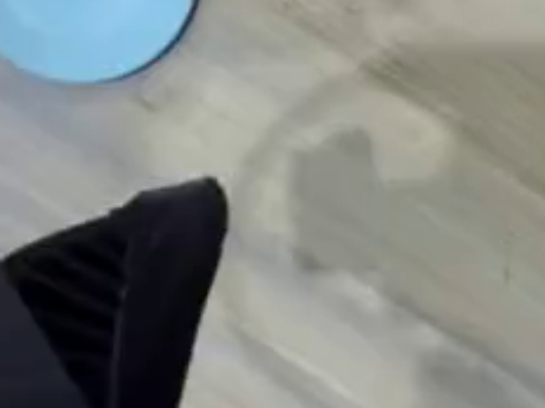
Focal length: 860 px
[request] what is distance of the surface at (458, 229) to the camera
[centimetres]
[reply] Around 43.9 centimetres.
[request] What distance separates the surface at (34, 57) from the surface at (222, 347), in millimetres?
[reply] approx 173 millimetres
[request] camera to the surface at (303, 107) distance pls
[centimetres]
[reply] Around 43.6 centimetres.
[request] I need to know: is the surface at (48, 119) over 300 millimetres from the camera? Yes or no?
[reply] yes
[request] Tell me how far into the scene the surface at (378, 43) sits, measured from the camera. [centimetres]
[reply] The camera is 42.6 centimetres from the surface at (378, 43).
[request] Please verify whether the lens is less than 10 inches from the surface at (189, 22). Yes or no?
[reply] no
